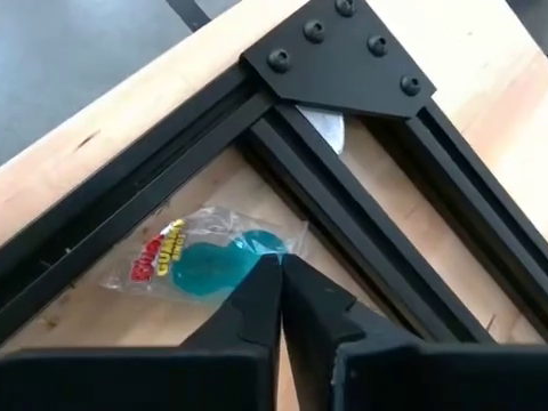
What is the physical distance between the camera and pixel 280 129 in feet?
0.432

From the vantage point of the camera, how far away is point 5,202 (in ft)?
0.359

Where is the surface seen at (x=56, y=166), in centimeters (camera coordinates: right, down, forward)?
(-7.2, -1.3, 11.7)

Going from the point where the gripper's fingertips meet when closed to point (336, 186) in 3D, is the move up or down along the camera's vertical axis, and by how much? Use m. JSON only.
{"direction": "up", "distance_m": 0.025}

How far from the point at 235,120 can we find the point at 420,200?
0.095 meters

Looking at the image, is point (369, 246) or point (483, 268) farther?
point (483, 268)

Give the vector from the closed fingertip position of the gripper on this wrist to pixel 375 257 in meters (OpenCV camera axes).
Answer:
(0.034, 0.001, 0.028)

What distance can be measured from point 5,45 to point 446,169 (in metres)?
1.059

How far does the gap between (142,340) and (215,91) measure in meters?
0.086

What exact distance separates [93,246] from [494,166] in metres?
0.187

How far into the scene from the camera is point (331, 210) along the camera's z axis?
0.436 feet

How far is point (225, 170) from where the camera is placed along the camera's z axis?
138 millimetres

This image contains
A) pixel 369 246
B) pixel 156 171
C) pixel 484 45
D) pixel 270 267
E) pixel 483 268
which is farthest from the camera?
pixel 484 45

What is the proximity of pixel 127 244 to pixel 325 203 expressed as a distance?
7.0 cm

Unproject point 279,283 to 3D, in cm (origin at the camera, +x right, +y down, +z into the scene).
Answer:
(0.1, 1.8, 8.5)

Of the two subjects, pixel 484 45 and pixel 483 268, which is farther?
pixel 484 45

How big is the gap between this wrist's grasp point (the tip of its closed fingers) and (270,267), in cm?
1.7

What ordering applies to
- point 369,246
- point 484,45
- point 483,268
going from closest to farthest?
1. point 369,246
2. point 483,268
3. point 484,45

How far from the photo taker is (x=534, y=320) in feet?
0.591

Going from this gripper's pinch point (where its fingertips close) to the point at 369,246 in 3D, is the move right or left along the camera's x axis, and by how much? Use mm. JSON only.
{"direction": "right", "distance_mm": 31}

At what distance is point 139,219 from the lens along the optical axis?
0.112 meters

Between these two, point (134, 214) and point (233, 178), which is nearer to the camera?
point (134, 214)

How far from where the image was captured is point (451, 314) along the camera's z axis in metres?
0.149

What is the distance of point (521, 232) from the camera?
16.7 cm

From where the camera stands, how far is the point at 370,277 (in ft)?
0.477

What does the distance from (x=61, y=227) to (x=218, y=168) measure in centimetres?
5.7

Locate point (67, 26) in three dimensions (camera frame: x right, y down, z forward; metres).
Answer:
(-0.520, -0.451, 0.891)
